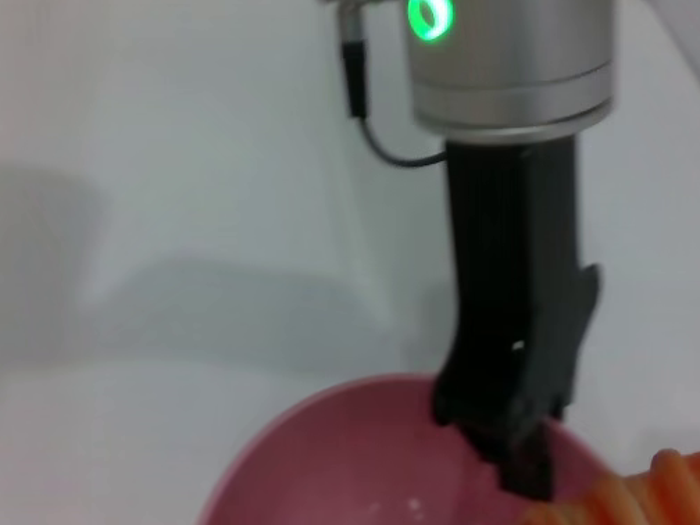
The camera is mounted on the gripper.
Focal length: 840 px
Q: Compare point (382,335) with the bowl at (329,488): which one is closer to the camera? Format: JSON
A: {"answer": "bowl at (329,488)"}
Q: Is point (235,110) set back farther from the camera than point (39,199)? Format: JSON
A: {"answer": true}
Q: depth of point (193,370)
(in centimetres) Format: JSON
A: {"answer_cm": 39.5}
Q: How much distance separates the camera from point (263,277), in centimetres? Format: JSON
A: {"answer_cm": 43.9}
Q: Length of the straight line joining point (193,370) and the bowl at (329,488), in centimetres? Format: JSON
A: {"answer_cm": 8.6}
